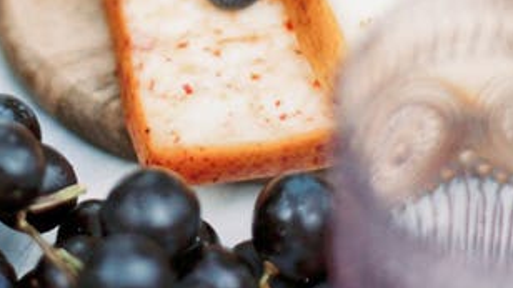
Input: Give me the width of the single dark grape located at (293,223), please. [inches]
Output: about 0.9 inches
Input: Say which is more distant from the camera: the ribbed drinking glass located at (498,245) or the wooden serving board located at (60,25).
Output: the wooden serving board
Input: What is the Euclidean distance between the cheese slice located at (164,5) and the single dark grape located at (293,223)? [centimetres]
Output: about 10.6 centimetres
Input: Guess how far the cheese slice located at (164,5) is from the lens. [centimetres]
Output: about 73.3 centimetres
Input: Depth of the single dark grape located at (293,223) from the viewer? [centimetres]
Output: about 64.2 centimetres
